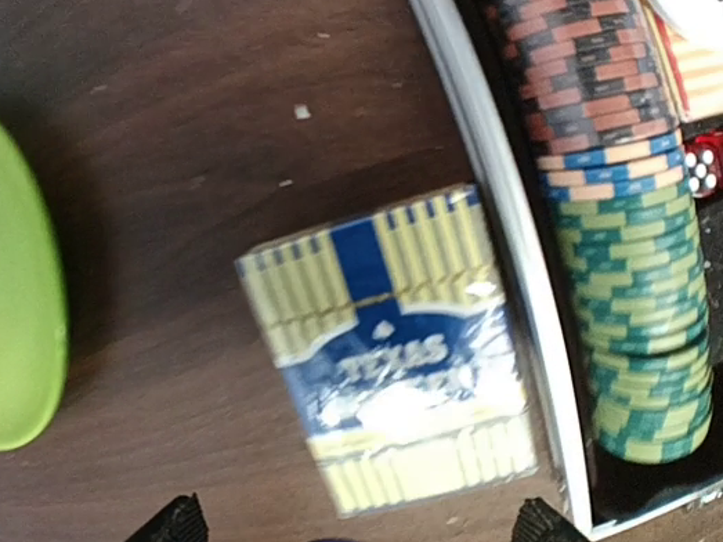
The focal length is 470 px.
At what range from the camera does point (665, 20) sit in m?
0.090

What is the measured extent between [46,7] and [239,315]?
13.7cm

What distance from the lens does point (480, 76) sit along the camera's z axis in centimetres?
9.3

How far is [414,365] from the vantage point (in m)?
0.124

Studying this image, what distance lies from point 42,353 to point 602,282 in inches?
7.23

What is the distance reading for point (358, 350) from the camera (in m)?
0.124

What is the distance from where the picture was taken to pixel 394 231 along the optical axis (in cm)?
11.7

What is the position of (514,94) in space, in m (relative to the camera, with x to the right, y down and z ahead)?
(0.036, -0.042, 0.101)

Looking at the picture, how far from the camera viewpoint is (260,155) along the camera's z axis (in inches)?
5.30

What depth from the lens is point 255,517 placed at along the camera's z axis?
166mm

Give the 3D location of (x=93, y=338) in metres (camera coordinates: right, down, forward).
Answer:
(-0.100, 0.024, 0.153)

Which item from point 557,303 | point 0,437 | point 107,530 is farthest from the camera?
point 107,530

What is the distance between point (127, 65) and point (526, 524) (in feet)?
0.563

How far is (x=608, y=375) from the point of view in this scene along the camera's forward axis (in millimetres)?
106

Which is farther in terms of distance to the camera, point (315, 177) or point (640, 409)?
point (315, 177)

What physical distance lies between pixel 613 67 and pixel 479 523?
0.530ft

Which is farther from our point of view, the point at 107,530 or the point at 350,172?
the point at 107,530

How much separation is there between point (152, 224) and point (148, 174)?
0.65 inches

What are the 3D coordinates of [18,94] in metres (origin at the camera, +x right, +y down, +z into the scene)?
(-0.128, -0.067, 0.133)

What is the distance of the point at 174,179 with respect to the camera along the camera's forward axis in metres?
0.138

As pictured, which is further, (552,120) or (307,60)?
(307,60)

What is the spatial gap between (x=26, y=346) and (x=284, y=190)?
121mm

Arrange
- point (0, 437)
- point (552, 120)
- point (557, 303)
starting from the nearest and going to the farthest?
point (552, 120) < point (557, 303) < point (0, 437)
